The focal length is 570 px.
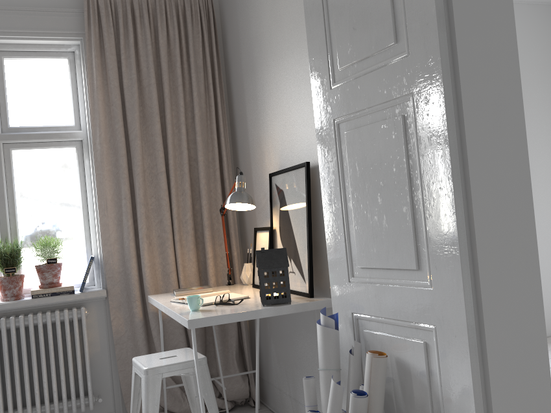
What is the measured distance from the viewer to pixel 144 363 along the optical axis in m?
2.67

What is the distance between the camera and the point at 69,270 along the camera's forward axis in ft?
11.6

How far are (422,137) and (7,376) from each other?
104 inches

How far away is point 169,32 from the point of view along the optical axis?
11.9 feet

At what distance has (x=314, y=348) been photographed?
111 inches

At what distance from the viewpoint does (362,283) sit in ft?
6.76

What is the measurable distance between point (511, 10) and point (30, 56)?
2.83 m

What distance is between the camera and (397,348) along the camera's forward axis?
192 centimetres

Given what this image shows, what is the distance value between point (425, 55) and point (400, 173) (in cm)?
37

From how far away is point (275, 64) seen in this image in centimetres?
299

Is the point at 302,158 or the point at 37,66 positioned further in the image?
the point at 37,66

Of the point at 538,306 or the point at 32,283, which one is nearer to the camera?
the point at 538,306

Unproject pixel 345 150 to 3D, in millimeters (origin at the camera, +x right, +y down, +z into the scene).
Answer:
(255, -204, 2098)

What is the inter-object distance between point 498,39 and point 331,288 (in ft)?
3.44

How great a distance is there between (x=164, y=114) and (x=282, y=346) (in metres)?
1.58

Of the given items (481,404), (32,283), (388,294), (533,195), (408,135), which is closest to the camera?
(481,404)

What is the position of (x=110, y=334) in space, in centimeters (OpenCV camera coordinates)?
(-100, 78, 346)

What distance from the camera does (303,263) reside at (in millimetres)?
2660

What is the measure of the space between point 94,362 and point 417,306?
7.60ft

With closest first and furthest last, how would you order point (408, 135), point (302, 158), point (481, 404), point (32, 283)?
point (481, 404)
point (408, 135)
point (302, 158)
point (32, 283)

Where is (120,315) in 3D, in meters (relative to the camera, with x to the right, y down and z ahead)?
(-0.93, 0.66, 3.43)

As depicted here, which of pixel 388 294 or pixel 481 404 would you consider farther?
pixel 388 294

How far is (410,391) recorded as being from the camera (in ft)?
6.14
